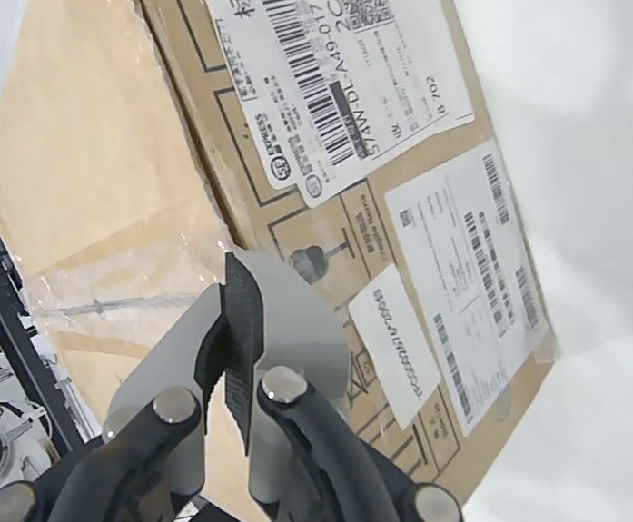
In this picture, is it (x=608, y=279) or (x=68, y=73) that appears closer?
(x=68, y=73)

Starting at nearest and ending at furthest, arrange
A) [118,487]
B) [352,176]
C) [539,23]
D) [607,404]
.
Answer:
[118,487], [352,176], [539,23], [607,404]

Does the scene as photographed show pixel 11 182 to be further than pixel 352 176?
Yes

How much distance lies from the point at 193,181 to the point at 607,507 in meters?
0.297

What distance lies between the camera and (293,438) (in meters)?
0.074

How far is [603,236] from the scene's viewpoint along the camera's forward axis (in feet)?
0.701

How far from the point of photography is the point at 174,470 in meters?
0.075

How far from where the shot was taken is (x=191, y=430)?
0.075 metres

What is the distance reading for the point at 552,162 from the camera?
21.4 cm

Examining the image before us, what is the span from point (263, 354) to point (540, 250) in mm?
193

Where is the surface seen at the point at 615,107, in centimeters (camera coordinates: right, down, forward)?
(12.0, -6.1, 19.0)

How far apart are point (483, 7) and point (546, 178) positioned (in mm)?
83

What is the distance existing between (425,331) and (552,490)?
0.194m

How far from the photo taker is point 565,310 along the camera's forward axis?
0.782 ft

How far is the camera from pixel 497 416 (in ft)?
0.652

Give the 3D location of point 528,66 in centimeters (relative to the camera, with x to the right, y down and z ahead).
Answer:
(9.3, -8.5, 20.4)

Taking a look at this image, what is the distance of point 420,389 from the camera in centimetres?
16.5

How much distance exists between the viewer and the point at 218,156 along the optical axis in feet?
0.379

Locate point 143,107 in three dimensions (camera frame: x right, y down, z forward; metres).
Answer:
(-0.048, -0.041, 0.113)

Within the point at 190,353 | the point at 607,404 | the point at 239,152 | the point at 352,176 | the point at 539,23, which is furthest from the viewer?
the point at 607,404

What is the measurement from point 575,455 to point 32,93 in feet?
1.091

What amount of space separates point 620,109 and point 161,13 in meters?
0.183

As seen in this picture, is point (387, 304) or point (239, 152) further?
point (387, 304)
